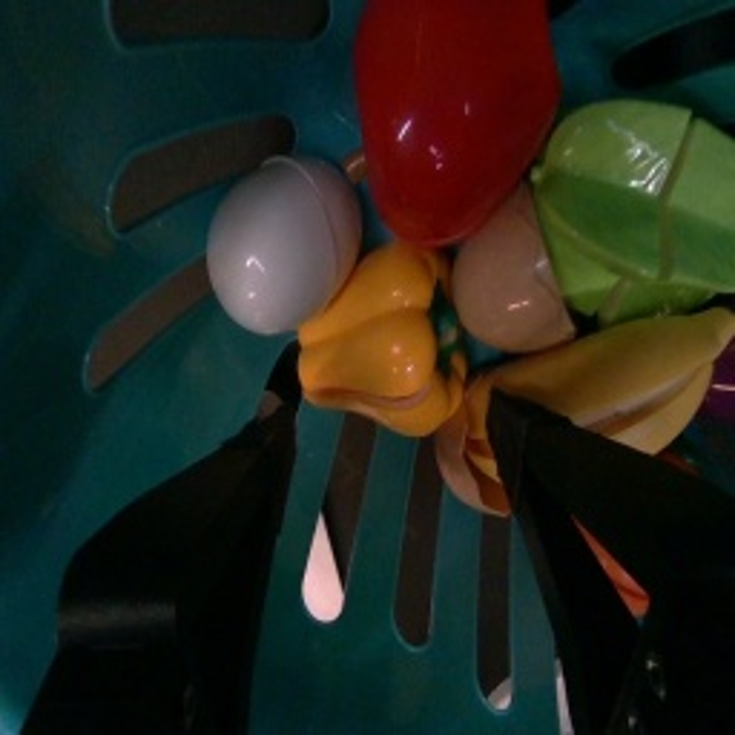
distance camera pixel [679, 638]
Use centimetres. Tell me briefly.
Along the camera's viewing axis, pixel [679, 638] is 7.0 cm out.
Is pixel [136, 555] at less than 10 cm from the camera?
Yes.
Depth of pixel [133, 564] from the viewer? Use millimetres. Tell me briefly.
Pixel [133, 564] appears at a camera distance of 72 mm.
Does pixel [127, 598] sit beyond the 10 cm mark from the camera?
No.
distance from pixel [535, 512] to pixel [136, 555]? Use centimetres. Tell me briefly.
The straight-line distance between pixel [535, 512] and pixel [136, 555] is 9.4 cm.
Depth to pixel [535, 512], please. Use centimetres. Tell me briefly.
Pixel [535, 512] is at a depth of 11.9 cm.
